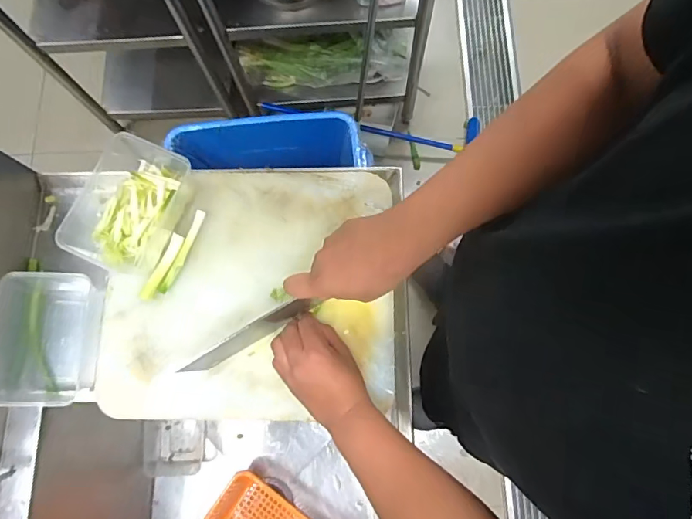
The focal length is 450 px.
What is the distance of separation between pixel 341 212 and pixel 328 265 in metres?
0.20

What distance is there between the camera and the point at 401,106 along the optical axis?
1.54m

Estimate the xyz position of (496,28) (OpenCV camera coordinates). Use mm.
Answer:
(561, -860, 1681)

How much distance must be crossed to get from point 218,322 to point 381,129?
1.04 metres

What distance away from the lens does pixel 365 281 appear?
45.8 cm

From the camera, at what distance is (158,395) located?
58.3 cm

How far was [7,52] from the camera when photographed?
4.632 feet

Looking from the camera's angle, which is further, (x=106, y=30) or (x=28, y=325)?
(x=106, y=30)

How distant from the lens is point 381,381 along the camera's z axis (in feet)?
1.94

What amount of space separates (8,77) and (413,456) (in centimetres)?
169.3

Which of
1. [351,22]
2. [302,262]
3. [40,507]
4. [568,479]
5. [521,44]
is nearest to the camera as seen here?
[568,479]

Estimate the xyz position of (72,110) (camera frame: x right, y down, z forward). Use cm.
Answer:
(-93.1, -50.8, 153.7)

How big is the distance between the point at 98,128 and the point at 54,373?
3.973ft

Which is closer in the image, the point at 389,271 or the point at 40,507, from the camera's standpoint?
the point at 389,271

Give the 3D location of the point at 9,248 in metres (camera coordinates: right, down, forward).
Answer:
(-0.503, -0.017, 0.677)

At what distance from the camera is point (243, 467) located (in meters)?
0.98

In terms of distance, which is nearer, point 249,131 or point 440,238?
point 440,238

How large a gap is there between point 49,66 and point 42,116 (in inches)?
13.92

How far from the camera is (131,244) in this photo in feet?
1.99

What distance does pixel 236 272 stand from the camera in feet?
2.04

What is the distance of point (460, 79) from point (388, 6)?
0.62 metres

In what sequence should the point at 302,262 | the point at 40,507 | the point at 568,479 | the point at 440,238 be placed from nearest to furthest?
the point at 568,479 → the point at 440,238 → the point at 302,262 → the point at 40,507

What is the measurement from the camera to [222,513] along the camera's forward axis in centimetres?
95.5
